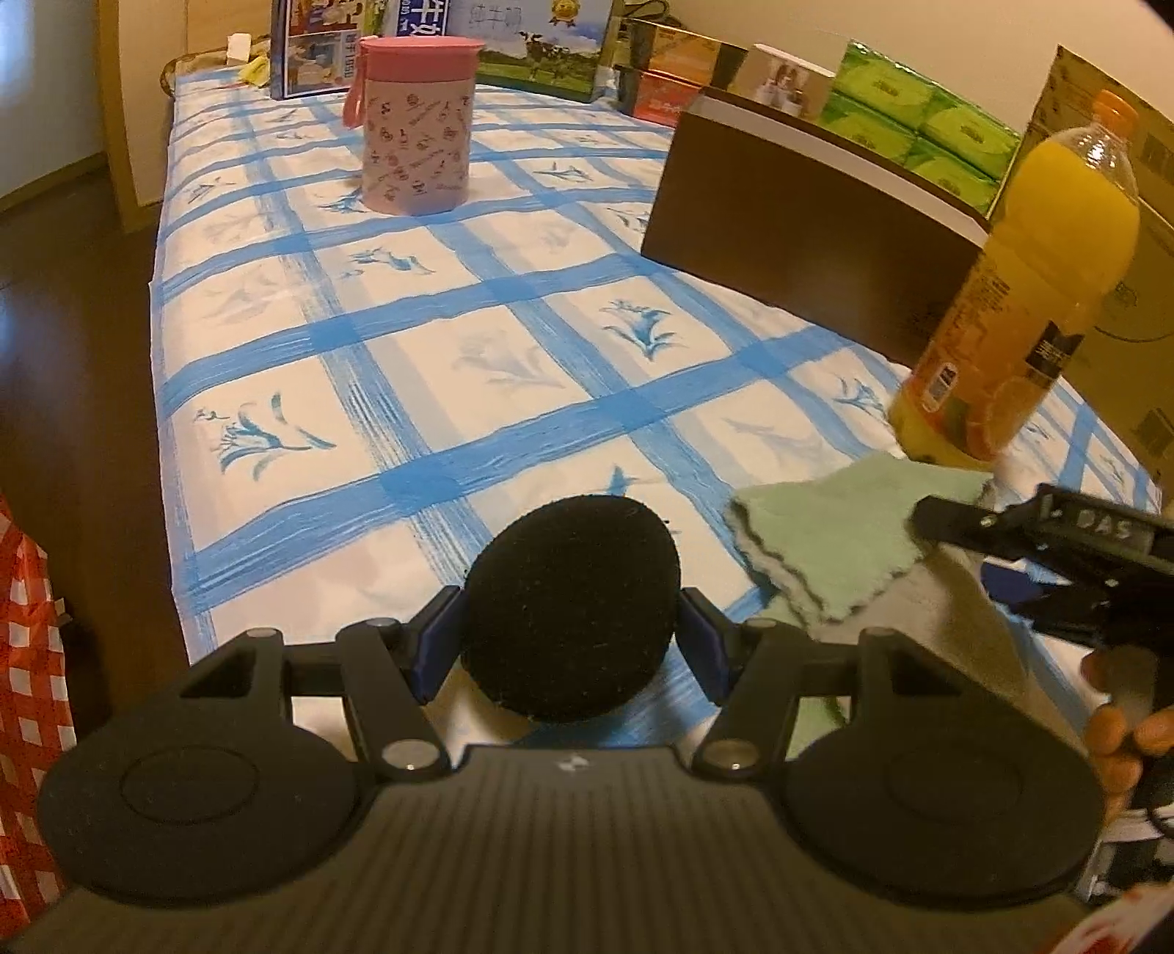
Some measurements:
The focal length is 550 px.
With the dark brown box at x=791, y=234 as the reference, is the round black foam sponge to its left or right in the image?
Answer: left
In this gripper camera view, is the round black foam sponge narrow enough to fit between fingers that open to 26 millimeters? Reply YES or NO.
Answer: NO
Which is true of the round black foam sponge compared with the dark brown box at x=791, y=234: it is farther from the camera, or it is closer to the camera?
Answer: closer
